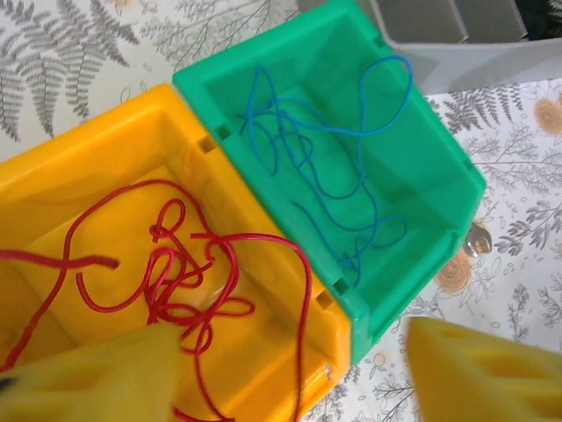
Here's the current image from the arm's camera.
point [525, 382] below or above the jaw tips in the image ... below
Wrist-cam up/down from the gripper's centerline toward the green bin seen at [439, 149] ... up
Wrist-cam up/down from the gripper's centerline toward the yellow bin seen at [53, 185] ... up
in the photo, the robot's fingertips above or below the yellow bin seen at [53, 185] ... below
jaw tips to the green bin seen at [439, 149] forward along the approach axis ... 12.9 centimetres
